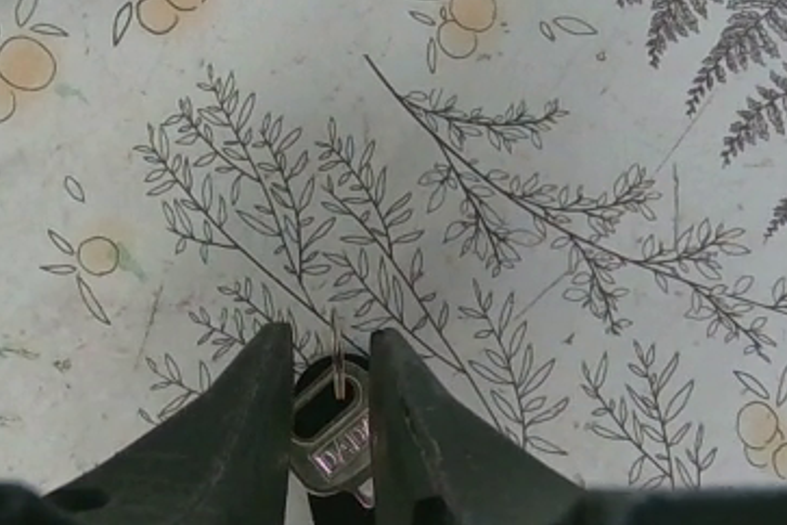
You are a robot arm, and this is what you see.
[request] Hey, is the black key at (330, 450) within 0.5 in of your fingertips right now? Return a boolean.
[reply] false
